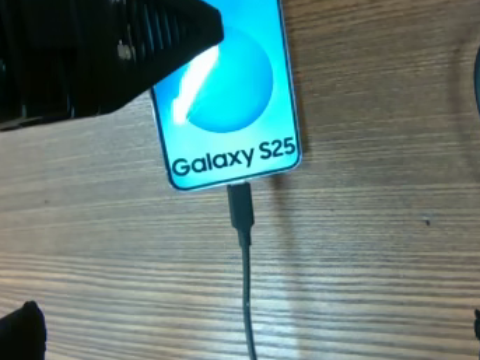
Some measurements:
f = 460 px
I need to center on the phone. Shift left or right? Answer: Left.
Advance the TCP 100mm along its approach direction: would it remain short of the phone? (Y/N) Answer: Y.
